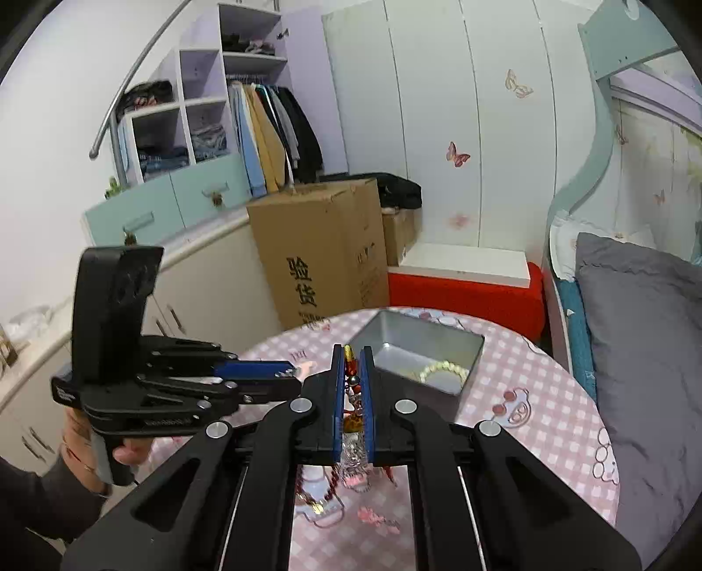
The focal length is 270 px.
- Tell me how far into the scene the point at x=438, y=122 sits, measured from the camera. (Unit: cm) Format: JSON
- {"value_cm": 110.5}
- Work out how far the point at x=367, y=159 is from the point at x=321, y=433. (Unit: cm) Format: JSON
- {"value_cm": 150.6}
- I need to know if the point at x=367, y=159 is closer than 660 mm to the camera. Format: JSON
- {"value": false}
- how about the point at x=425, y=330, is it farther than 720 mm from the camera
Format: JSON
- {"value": false}
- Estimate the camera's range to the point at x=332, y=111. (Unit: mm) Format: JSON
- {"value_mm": 1259}
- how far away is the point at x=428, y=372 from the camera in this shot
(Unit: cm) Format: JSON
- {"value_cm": 32.5}
